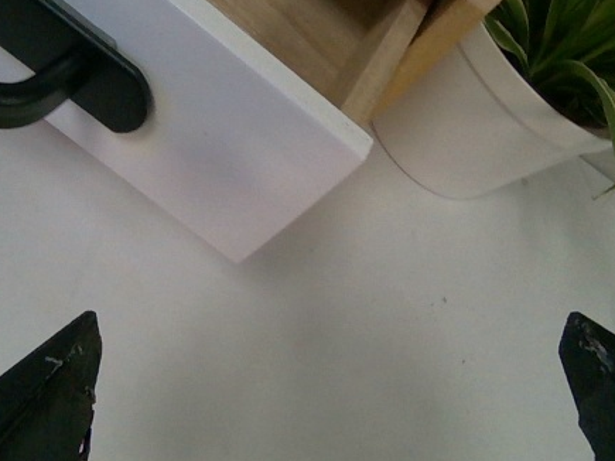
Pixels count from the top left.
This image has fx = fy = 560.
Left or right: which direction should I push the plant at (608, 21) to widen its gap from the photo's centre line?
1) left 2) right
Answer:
2
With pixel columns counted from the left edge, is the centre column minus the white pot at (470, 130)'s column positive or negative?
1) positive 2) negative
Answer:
2
